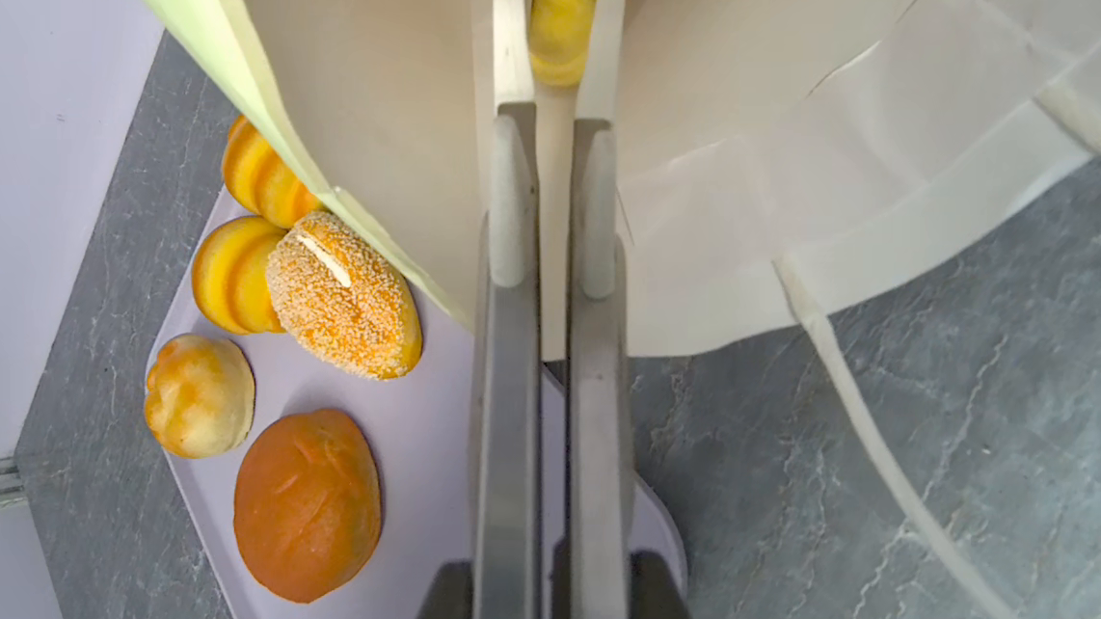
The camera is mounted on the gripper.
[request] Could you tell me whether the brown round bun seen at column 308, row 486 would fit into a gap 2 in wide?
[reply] no
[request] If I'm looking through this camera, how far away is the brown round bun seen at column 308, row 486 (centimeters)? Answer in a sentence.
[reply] In camera coordinates, the brown round bun seen at column 308, row 486 has a depth of 33.6 cm.
